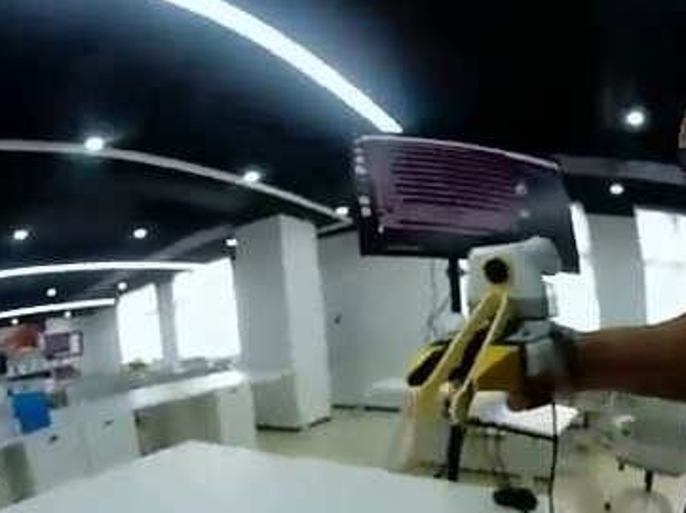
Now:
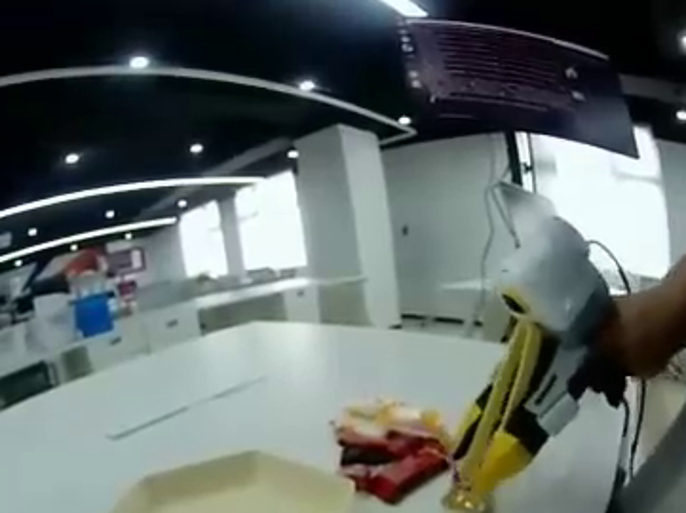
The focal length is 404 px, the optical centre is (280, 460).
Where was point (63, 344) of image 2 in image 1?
[2, 439]
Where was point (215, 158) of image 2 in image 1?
[157, 243]
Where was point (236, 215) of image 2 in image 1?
[173, 300]
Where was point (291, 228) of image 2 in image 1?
[226, 316]
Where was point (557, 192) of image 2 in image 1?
hidden
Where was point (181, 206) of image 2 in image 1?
[120, 288]
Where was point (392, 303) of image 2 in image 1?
[323, 397]
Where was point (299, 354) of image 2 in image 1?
[241, 496]
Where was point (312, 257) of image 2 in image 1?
[246, 348]
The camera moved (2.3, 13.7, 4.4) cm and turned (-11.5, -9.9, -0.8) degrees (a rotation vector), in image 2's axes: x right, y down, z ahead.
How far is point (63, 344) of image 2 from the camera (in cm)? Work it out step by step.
In image 1: (2, 439)
Lens distortion: too large to triangulate
Estimated depth ≈ 224.8 cm
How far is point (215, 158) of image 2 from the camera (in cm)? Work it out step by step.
In image 1: (157, 243)
Lens distortion: too large to triangulate
Estimated depth ≈ 431.5 cm
